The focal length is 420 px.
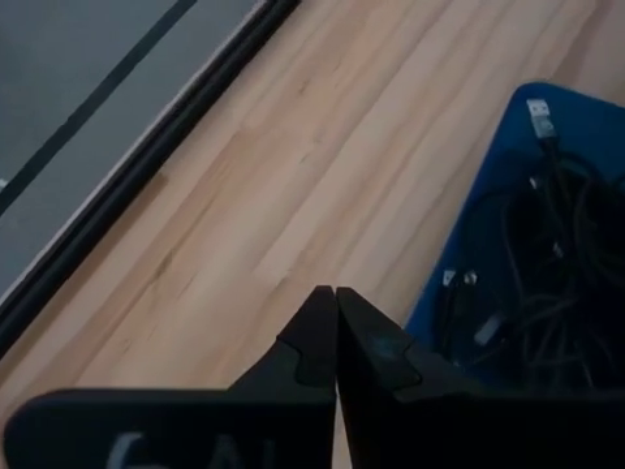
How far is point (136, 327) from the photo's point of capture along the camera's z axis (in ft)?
1.102

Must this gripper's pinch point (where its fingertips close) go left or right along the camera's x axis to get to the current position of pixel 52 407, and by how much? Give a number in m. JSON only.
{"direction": "left", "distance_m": 0.028}

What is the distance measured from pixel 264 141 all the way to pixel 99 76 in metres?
1.550

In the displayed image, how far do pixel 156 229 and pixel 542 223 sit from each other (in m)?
0.300

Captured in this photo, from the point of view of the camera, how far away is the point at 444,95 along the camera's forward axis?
382mm

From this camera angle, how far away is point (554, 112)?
0.973ft

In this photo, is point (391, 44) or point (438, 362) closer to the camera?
point (438, 362)

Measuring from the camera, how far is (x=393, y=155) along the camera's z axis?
1.202 ft

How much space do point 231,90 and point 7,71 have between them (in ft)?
5.905

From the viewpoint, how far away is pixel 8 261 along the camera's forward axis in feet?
4.446

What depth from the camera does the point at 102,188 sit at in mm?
371

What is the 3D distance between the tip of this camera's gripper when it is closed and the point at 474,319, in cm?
18.8

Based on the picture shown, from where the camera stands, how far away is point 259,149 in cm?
38.3

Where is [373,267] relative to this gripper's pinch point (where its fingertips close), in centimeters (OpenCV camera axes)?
(4.1, 0.6, 22.4)

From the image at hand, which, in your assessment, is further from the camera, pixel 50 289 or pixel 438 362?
pixel 50 289

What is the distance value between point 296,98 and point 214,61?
0.090 meters

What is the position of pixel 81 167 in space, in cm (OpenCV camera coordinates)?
(-81.9, -23.7, 146.3)

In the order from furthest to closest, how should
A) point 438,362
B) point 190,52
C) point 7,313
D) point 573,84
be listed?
point 190,52 > point 573,84 > point 7,313 > point 438,362

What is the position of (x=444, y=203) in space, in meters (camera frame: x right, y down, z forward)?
(0.107, -0.025, 0.346)

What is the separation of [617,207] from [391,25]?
265 mm

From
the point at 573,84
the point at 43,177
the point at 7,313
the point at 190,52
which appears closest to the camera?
the point at 7,313

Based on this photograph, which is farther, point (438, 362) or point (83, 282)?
point (83, 282)

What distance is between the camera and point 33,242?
4.499 feet

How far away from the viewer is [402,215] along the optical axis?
0.347 m

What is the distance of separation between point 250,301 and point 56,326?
0.547ft

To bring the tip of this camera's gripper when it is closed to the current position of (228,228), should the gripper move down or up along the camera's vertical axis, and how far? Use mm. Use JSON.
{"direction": "up", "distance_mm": 25}

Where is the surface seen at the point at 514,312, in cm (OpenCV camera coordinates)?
(12.7, 4.9, 26.6)
